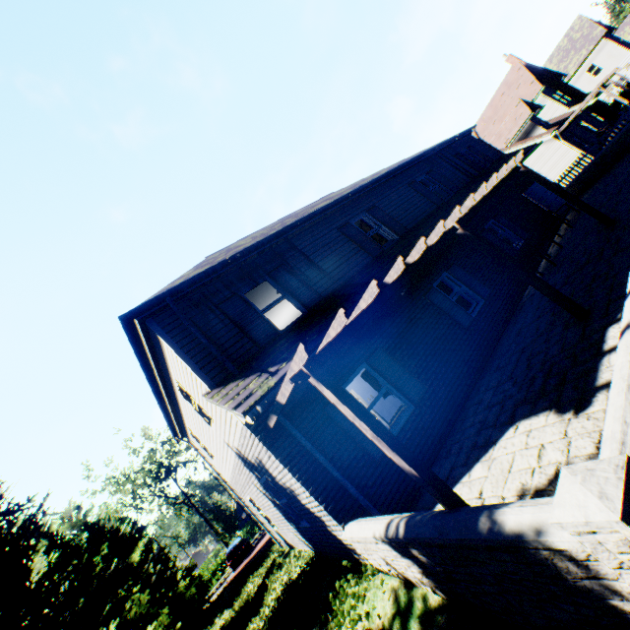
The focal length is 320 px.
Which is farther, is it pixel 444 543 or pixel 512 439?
pixel 512 439

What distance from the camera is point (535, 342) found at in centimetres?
716

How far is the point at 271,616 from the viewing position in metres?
9.09

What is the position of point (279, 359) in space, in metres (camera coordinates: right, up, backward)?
(-0.74, -0.92, -6.49)

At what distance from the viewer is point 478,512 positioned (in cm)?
288

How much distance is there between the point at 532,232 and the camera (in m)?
13.7

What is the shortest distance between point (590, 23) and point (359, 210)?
2019 inches

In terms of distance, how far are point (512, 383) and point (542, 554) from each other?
15.9ft

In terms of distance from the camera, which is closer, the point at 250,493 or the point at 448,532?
the point at 448,532

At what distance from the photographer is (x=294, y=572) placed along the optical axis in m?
9.09

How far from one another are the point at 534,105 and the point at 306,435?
102 ft

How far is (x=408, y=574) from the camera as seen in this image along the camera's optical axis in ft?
15.1

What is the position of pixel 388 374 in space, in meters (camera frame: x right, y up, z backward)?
(1.83, -1.48, -7.84)

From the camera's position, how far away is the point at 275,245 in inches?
369

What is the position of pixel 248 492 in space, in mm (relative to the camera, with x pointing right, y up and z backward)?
(-2422, -6478, -11484)

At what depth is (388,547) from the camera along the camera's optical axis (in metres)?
4.54

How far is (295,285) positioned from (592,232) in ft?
30.6

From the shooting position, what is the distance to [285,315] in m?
14.8

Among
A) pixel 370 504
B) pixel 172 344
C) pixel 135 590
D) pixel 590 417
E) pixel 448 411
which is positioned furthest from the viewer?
pixel 135 590

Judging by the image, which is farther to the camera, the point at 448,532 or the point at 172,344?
the point at 172,344

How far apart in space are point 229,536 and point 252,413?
45.5 m

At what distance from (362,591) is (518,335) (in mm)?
6956

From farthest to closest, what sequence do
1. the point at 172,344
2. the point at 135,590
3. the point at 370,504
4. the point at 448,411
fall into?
the point at 135,590
the point at 448,411
the point at 172,344
the point at 370,504
